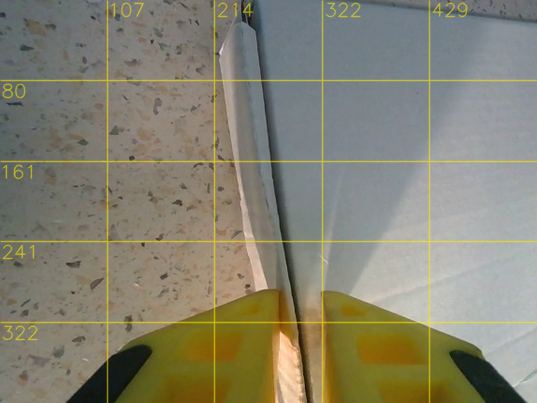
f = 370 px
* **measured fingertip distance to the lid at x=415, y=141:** 62 mm
